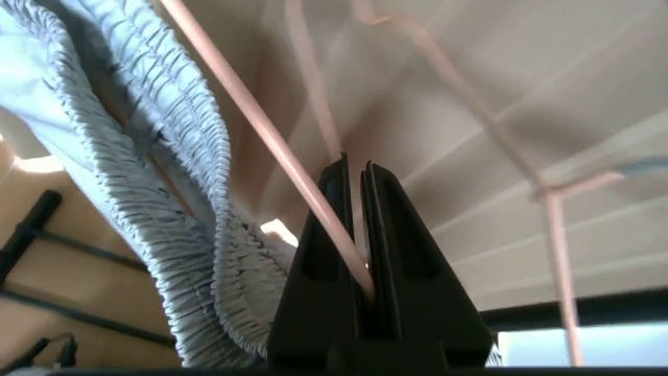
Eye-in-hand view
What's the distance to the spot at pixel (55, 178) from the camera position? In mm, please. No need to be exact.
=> 889
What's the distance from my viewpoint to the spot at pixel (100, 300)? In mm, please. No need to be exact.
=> 843
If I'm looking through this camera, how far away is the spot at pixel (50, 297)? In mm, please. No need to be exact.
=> 809
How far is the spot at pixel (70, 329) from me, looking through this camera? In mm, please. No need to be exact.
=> 802
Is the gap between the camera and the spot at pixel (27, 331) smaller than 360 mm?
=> No.
